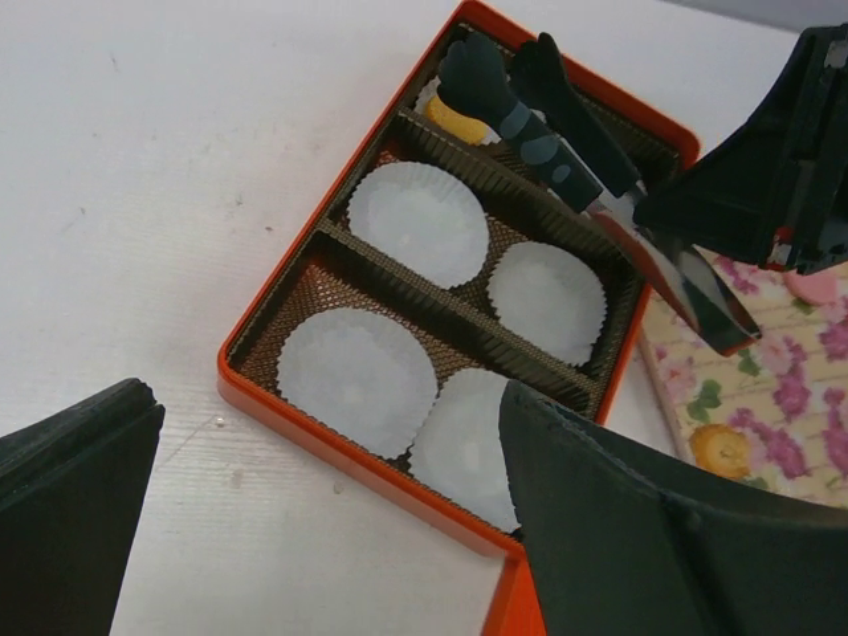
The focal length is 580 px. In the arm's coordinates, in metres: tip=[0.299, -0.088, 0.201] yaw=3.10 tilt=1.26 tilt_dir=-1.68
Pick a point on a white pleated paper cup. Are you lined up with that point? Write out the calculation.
White pleated paper cup: pixel (355, 376)
Going straight down, the gripper lands at: (262, 474)
Error right in the image ≈ 0.052 m
Error up in the image ≈ 0.058 m
Image right, in the arm's axes = (cos(yaw), sin(yaw)) = (cos(3.10), sin(3.10)) = (-0.999, 0.042)
Image up, in the arm's axes = (-sin(yaw), cos(yaw)) = (-0.042, -0.999)
Move = error right × image right + error up × image up = 0.052 × (-0.999, 0.042) + 0.058 × (-0.042, -0.999) = (-0.054, -0.056) m
New position = tip + move = (0.299, -0.088) + (-0.054, -0.056) = (0.245, -0.144) m
Length of the move = √((-0.054)² + (-0.056)²) = 0.078 m
Lined up (within 0.02 m)? 0.078 ≥ 0.02, so no
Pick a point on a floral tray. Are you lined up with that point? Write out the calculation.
Floral tray: pixel (785, 394)
Going straight down, the gripper lands at: (262, 474)
Error right in the image ≈ 0.371 m
Error up in the image ≈ 0.066 m
Image right, in the arm's axes = (cos(yaw), sin(yaw)) = (cos(3.10), sin(3.10)) = (-0.999, 0.042)
Image up, in the arm's axes = (-sin(yaw), cos(yaw)) = (-0.042, -0.999)
Move = error right × image right + error up × image up = 0.371 × (-0.999, 0.042) + 0.066 × (-0.042, -0.999) = (-0.373, -0.050) m
New position = tip + move = (0.299, -0.088) + (-0.373, -0.050) = (-0.074, -0.138) m
Length of the move = √((-0.373)² + (-0.050)²) = 0.376 m
Lined up (within 0.02 m)? 0.376 ≥ 0.02, so no
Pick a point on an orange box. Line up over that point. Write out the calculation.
Orange box: pixel (331, 270)
Going straight down, the gripper lands at: (262, 474)
Error right in the image ≈ 0.034 m
Error up in the image ≈ 0.123 m
Image right, in the arm's axes = (cos(yaw), sin(yaw)) = (cos(3.10), sin(3.10)) = (-0.999, 0.042)
Image up, in the arm's axes = (-sin(yaw), cos(yaw)) = (-0.042, -0.999)
Move = error right × image right + error up × image up = 0.034 × (-0.999, 0.042) + 0.123 × (-0.042, -0.999) = (-0.039, -0.121) m
New position = tip + move = (0.299, -0.088) + (-0.039, -0.121) = (0.260, -0.209) m
Length of the move = √((-0.039)² + (-0.121)²) = 0.127 m
Lined up before the move (within 0.02 m)? 0.127 ≥ 0.02, so no
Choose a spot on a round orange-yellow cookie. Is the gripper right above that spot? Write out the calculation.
Round orange-yellow cookie: pixel (718, 444)
Going straight down, the gripper lands at: (262, 474)
Error right in the image ≈ 0.301 m
Error up in the image ≈ 0.028 m
Image right, in the arm's axes = (cos(yaw), sin(yaw)) = (cos(3.10), sin(3.10)) = (-0.999, 0.042)
Image up, in the arm's axes = (-sin(yaw), cos(yaw)) = (-0.042, -0.999)
Move = error right × image right + error up × image up = 0.301 × (-0.999, 0.042) + 0.028 × (-0.042, -0.999) = (-0.302, -0.015) m
New position = tip + move = (0.299, -0.088) + (-0.302, -0.015) = (-0.003, -0.103) m
Length of the move = √((-0.302)² + (-0.015)²) = 0.302 m
Lined up (within 0.02 m)? 0.302 ≥ 0.02, so no
